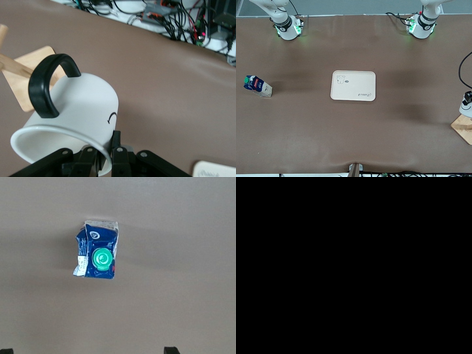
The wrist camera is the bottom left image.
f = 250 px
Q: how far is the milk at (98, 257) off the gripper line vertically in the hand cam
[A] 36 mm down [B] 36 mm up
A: B
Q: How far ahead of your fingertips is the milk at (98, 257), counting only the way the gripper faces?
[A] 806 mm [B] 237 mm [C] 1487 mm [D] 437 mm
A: B
